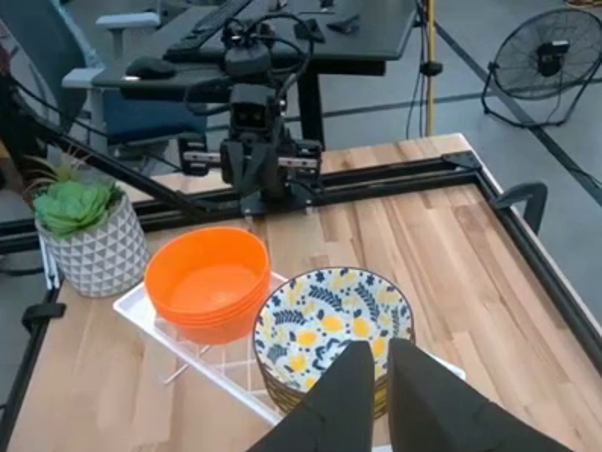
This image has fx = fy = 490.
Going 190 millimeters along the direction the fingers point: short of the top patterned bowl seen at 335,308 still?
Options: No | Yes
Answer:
Yes
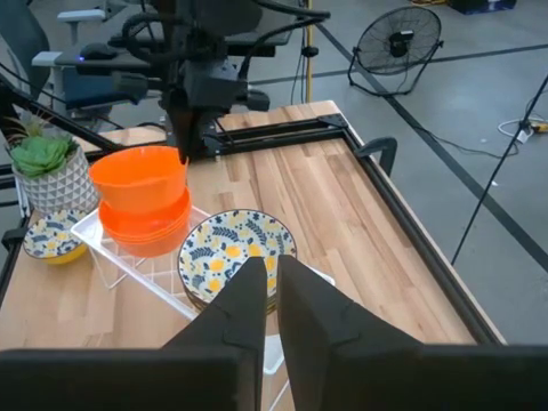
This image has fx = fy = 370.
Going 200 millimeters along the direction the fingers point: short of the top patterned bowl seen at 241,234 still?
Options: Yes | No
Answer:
Yes
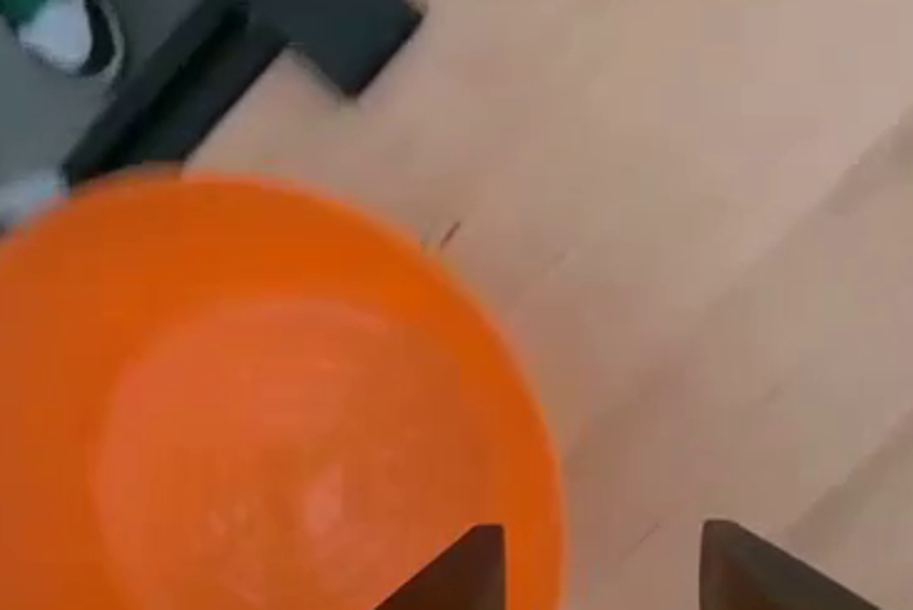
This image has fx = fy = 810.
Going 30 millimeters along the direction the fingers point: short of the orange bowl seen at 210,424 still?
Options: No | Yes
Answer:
Yes
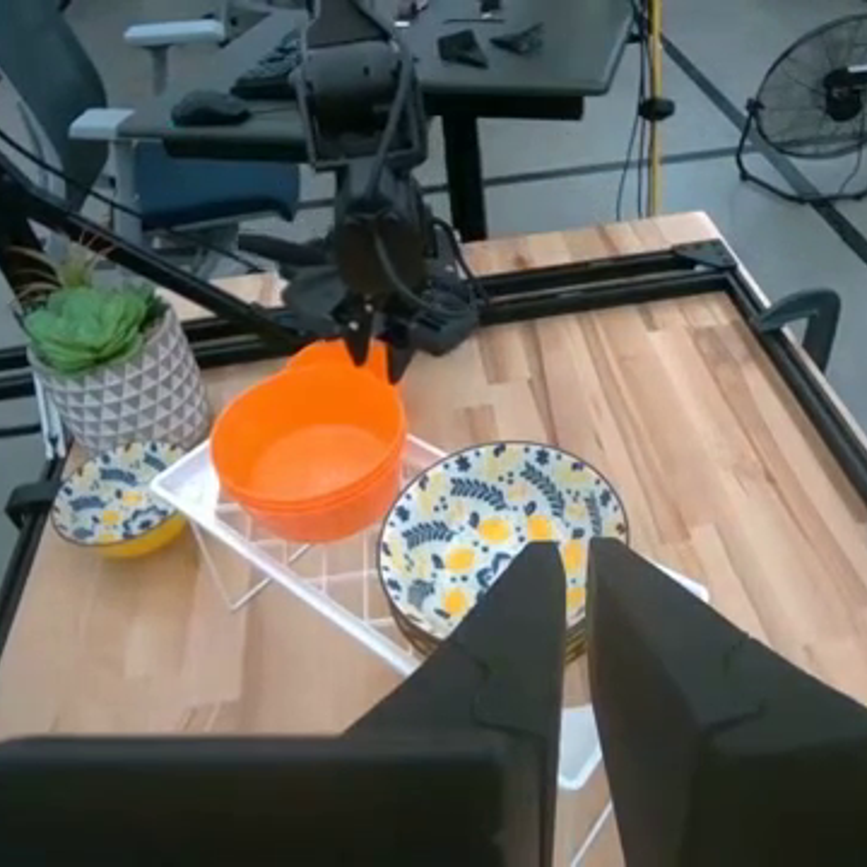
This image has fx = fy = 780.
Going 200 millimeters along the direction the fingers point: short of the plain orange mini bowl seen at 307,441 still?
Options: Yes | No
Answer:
Yes
